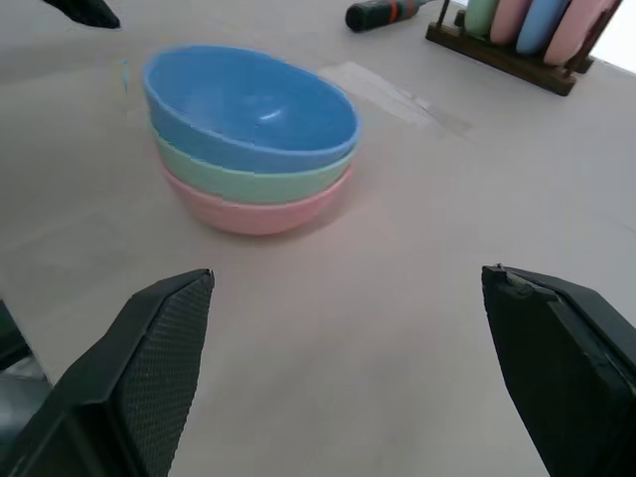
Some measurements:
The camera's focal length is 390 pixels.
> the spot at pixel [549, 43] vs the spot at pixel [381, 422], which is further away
The spot at pixel [549, 43], it's more distant.
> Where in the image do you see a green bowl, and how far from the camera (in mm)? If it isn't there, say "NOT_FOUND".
[248, 180], 213 mm
